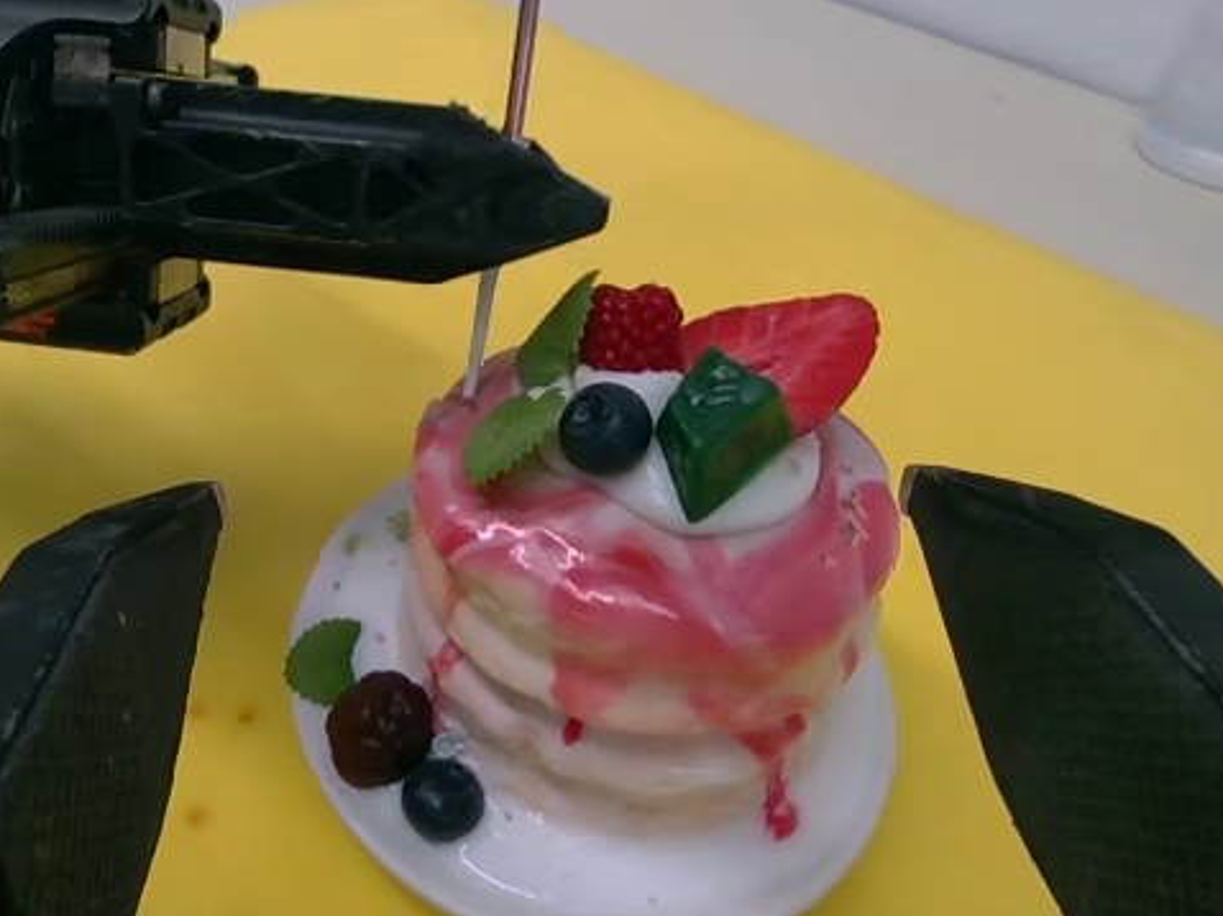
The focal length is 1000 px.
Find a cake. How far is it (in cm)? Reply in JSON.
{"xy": [656, 515], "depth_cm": 15.2}
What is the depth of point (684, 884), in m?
0.17
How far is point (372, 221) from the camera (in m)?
0.16
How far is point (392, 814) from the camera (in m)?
0.18
